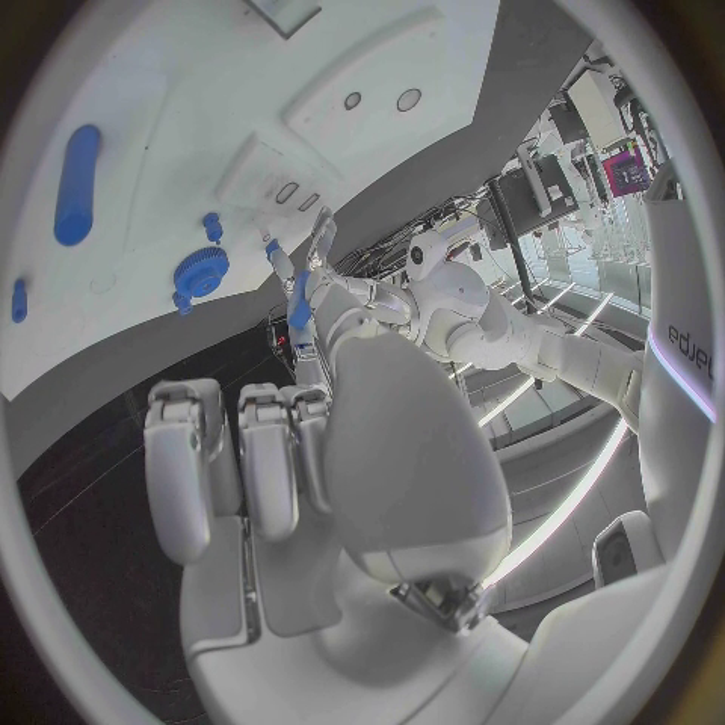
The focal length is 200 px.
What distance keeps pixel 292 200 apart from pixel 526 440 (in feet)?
12.466

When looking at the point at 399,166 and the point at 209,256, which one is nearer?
the point at 209,256

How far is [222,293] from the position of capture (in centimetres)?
26.6

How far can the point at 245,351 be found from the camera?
0.854 meters

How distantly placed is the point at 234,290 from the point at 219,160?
0.224 m

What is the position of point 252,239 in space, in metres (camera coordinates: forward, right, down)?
(0.199, -0.118, -0.113)

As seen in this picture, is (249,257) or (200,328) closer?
(249,257)

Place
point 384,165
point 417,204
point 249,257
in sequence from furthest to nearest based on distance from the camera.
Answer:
point 417,204 > point 249,257 > point 384,165

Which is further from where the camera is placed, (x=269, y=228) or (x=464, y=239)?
(x=464, y=239)

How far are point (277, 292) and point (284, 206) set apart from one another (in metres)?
0.309

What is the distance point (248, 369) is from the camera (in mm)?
847

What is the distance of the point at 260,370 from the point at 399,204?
81.6 centimetres

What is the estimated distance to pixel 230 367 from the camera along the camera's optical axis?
2.569 feet

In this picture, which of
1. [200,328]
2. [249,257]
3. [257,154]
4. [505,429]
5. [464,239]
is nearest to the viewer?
[257,154]

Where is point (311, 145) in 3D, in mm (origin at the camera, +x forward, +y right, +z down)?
(118, -33, -131)

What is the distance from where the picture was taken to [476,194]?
459 millimetres

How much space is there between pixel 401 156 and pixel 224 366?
864 millimetres

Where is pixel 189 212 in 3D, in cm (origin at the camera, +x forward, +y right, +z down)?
(10.6, -12.6, -9.1)

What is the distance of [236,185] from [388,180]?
0.212 m

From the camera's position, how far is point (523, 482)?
2167 millimetres

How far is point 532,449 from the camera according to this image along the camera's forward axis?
238.7cm

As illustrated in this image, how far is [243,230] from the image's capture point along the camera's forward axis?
0.570 ft

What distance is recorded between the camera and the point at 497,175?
0.370 meters
